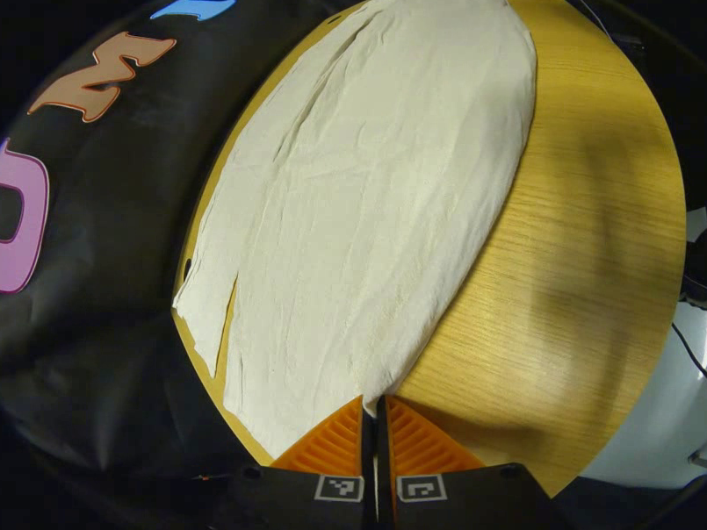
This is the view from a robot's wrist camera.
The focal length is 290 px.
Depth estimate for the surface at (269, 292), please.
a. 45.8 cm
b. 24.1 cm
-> b
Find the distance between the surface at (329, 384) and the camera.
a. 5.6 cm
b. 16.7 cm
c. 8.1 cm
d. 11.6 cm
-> b
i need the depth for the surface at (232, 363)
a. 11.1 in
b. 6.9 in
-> a
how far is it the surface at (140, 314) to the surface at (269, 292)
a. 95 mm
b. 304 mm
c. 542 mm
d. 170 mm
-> c
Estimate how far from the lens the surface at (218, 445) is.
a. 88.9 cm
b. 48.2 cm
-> b
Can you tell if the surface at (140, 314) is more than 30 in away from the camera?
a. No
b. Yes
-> a
